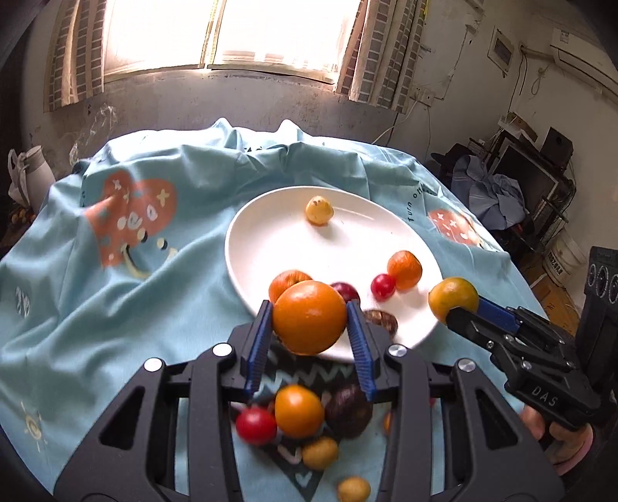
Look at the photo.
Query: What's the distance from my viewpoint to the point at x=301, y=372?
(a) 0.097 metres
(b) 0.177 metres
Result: b
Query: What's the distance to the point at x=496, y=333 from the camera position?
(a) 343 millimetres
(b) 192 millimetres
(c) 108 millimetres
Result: c
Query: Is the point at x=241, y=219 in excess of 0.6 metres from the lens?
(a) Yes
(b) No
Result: b
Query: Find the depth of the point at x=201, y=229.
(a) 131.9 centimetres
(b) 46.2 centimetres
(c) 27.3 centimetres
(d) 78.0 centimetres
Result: c
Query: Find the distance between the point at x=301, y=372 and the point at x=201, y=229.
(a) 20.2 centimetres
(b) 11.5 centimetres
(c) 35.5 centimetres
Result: a
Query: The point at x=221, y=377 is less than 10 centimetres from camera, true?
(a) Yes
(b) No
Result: a
